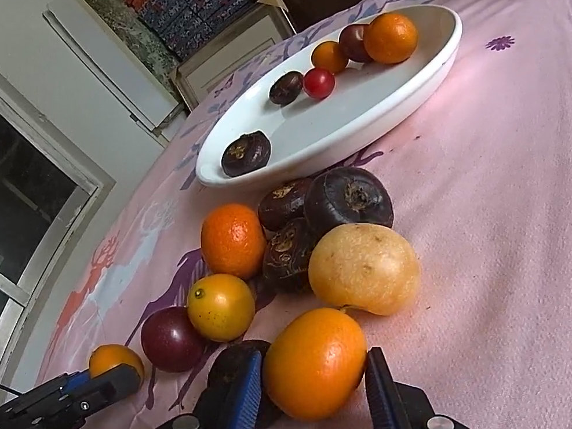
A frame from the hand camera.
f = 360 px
3D dist the dark chestnut at (249, 153) to the red fruit at (317, 83) = 4 inches
the dark chestnut at (249, 153) distance from lens = 10 inches
closest between the red fruit at (317, 83) and the yellow fruit at (220, 302) = the yellow fruit
